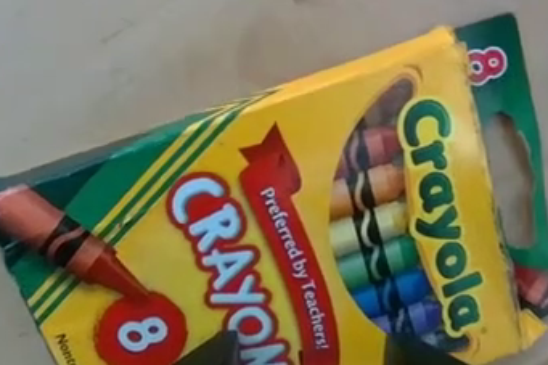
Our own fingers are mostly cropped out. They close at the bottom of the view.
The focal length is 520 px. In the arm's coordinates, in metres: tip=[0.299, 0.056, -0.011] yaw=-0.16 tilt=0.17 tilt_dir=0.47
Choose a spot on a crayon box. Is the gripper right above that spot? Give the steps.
Crayon box: pixel (278, 241)
Spot straight below the gripper: (314, 351)
Error right in the picture ≈ -0.008 m
Error up in the picture ≈ 0.024 m
Picture right, in the arm's axes = (cos(yaw), sin(yaw)) = (cos(-0.16), sin(-0.16)) = (0.987, -0.159)
Picture up, in the arm's axes = (-sin(yaw), cos(yaw)) = (0.159, 0.987)
Move = error right × picture right + error up × picture up = -0.008 × (0.987, -0.159) + 0.024 × (0.159, 0.987) = (-0.004, 0.025) m
Target = tip + move = (0.299, 0.056) + (-0.004, 0.025) = (0.295, 0.081) m
Length of the move = √((-0.004)² + 0.025²) = 0.025 m
Lined up (within 0.02 m)? 0.025 ≥ 0.02, so no
